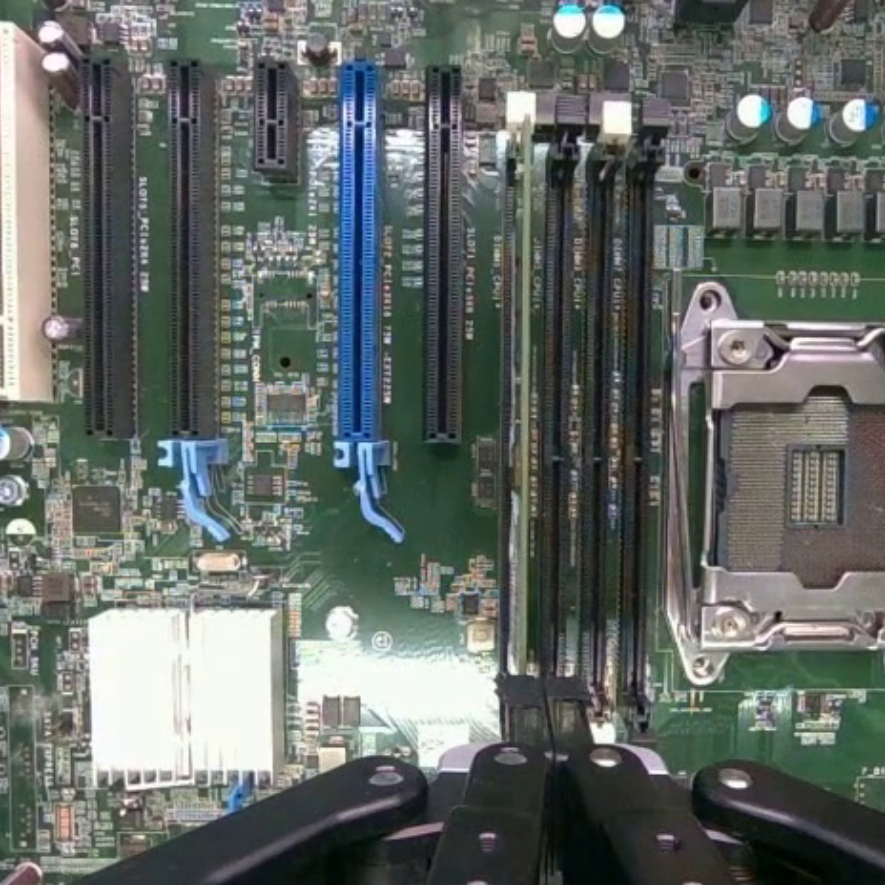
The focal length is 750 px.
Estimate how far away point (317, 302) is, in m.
0.187
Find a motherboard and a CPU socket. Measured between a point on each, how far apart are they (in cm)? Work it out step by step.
Motherboard: pixel (384, 361), depth ≈ 18.8 cm
CPU socket: pixel (821, 533), depth ≈ 19.1 cm
Offset in the image plane ≈ 11.9 cm
Depth offset = 19.1 − 18.8 = 0.3 cm
Total distance = √(offset in the image plane² + depth offset²) = √(11.9² + 0.3²) = 11.9 cm
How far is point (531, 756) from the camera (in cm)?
11.2
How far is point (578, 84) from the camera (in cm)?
18.7
